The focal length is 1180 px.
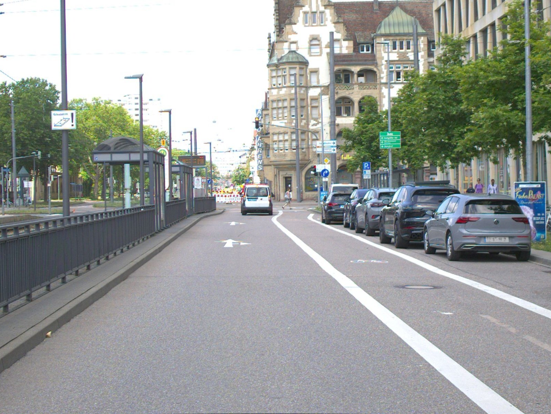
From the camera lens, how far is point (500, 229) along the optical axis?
24.9m

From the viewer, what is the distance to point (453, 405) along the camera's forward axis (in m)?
8.54

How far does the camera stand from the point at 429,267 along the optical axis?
77.8ft

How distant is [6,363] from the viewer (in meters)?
9.64

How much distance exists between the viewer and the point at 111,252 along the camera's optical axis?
22.0 m

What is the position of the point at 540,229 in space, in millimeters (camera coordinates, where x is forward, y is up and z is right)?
(25037, -472, 5597)

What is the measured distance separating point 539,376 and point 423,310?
530cm

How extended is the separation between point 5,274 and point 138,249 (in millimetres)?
14910

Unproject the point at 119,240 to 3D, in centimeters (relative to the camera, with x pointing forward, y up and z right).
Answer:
(2327, -66, -308)

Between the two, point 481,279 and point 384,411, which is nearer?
point 384,411

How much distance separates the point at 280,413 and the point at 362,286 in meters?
10.9

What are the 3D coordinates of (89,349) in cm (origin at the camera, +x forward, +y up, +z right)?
(1135, -136, -180)

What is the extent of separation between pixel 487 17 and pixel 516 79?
4155 cm

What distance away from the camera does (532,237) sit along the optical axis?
977 inches

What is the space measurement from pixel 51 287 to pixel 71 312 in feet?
5.89

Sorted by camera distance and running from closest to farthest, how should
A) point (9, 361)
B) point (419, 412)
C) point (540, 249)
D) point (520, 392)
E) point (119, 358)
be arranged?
point (419, 412), point (520, 392), point (9, 361), point (119, 358), point (540, 249)

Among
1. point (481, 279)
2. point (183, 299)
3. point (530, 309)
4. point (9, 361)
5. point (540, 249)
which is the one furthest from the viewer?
point (540, 249)

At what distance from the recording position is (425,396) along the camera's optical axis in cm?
882

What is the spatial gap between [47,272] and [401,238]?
1939cm

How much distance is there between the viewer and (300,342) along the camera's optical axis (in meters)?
11.9

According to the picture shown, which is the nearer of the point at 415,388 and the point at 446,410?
the point at 446,410

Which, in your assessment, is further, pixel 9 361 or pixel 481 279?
pixel 481 279

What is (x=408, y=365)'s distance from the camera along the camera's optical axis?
10443 millimetres
